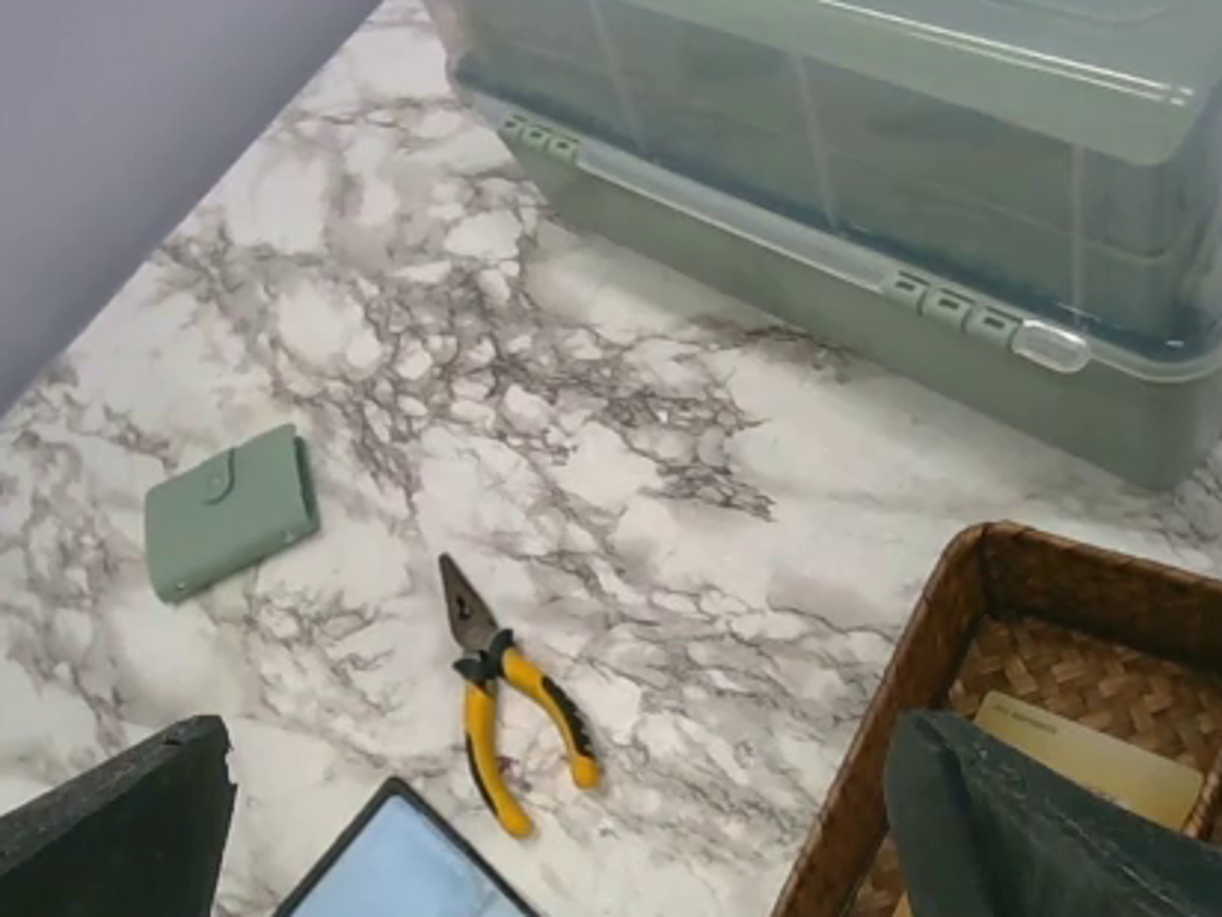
Q: How long is the pale green card holder, as best you can tell? Give it in centimetres.
A: around 11.2 cm
Q: Estimate the distance from the camera to the brown woven divided tray. Give it in centimetres.
A: around 44.8 cm
